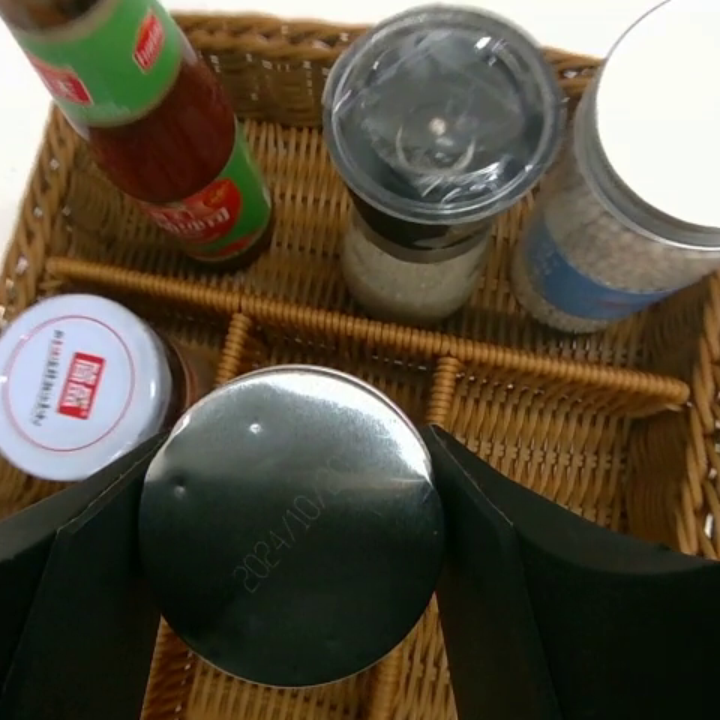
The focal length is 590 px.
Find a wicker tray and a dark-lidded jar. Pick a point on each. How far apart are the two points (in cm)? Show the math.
Wicker tray: pixel (620, 420), depth ≈ 25.9 cm
Dark-lidded jar: pixel (446, 101), depth ≈ 15.2 cm
Gap across the image ≈ 13.6 cm
Depth gap = 25.9 − 15.2 = 10.7 cm
Total distance = √(gap across the image² + depth gap²) = √(13.6² + 10.7²) = 17.3 cm
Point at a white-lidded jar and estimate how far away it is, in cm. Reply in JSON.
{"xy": [80, 383], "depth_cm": 18.9}
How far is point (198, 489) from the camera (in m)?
0.107
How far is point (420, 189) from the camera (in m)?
0.151
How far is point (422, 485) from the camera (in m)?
0.107
